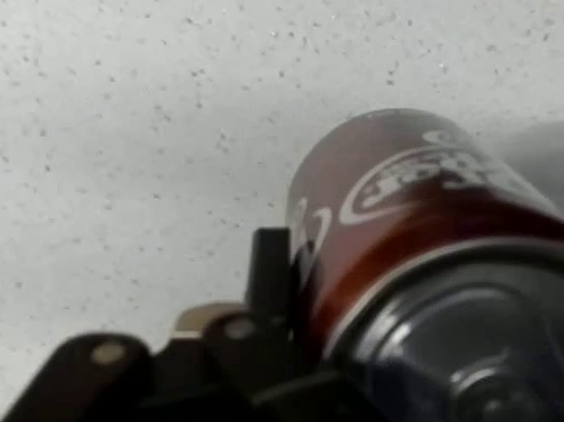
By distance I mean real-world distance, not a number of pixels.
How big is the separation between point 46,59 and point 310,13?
0.383 ft

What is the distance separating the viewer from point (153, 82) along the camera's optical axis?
1.204 feet

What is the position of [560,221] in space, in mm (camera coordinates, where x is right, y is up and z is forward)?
(45, -2, 136)

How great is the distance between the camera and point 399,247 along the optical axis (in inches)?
5.26

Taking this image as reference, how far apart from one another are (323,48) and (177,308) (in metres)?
0.14

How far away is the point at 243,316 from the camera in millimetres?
127

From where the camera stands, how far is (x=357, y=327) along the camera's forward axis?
0.428 ft

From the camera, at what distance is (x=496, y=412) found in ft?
0.42

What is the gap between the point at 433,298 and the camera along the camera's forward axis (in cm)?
12.9

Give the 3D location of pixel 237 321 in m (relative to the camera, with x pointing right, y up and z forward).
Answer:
(-0.007, -0.017, 0.126)

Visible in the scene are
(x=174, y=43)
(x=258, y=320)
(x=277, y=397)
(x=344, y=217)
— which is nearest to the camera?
(x=277, y=397)

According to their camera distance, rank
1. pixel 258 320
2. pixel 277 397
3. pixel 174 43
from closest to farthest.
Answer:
pixel 277 397 < pixel 258 320 < pixel 174 43

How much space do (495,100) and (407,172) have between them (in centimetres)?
22.4

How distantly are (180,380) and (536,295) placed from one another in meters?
0.06

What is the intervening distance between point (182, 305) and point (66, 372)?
0.29 m

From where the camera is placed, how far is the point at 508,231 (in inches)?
5.14

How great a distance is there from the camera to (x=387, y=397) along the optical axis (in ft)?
0.43

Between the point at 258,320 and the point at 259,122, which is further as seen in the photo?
the point at 259,122

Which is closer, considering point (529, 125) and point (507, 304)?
point (507, 304)

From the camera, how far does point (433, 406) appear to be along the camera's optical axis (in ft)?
0.43

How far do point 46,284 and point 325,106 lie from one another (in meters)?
0.16

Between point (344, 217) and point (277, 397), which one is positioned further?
point (344, 217)

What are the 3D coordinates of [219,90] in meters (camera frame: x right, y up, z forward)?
(-0.028, 0.054, 0.368)
